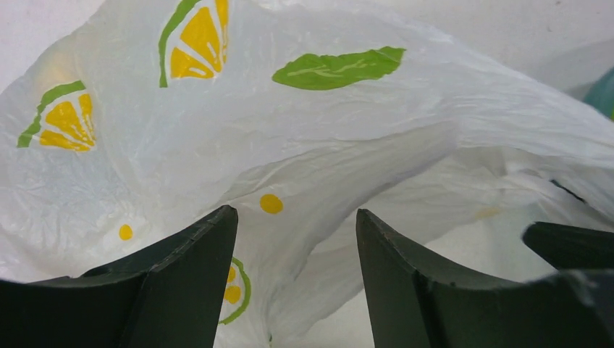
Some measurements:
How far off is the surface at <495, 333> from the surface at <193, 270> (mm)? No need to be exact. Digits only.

80

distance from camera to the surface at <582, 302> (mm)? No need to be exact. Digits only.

31

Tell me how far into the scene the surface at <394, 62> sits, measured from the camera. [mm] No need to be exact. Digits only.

123

